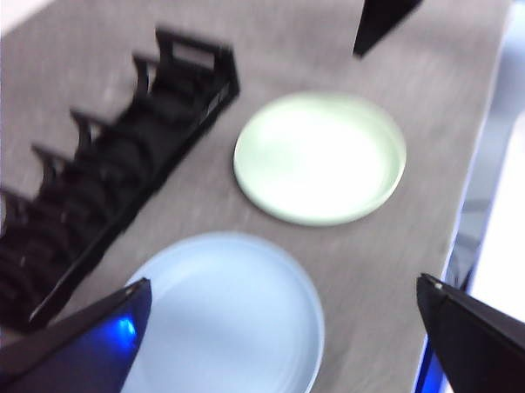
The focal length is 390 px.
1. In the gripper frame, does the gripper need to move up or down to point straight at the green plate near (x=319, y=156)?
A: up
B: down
B
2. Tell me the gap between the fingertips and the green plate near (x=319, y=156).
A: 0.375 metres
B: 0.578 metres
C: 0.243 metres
A
